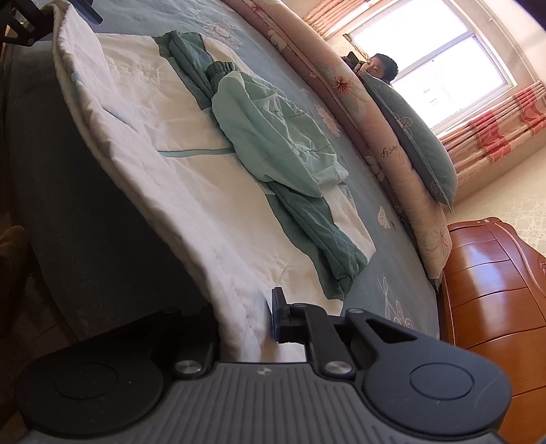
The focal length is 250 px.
Point (175, 118) — depth? Tell me briefly.

27.3 centimetres or so.

Which of these is closer to the viewer: point (346, 149) or point (469, 190)? Answer in a sentence.

Point (346, 149) is nearer.

Distance of point (325, 24) from the lens? Answer in a sentence.

The depth is 189.3 centimetres.

distance from camera to point (146, 429)? Tell me briefly.

Around 3.4 centimetres.

Distance from point (146, 429) to point (339, 191)? Tell me briefly.

Around 46.7 centimetres.

How far off is point (339, 191) from whoever took this picture? Answer in a sentence.

That's 45.5 centimetres.

